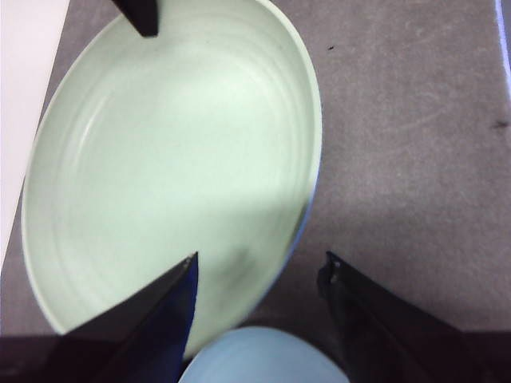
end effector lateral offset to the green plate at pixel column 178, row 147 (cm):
5.2 to the left
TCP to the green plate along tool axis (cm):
11.5
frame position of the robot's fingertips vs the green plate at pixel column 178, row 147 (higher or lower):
lower
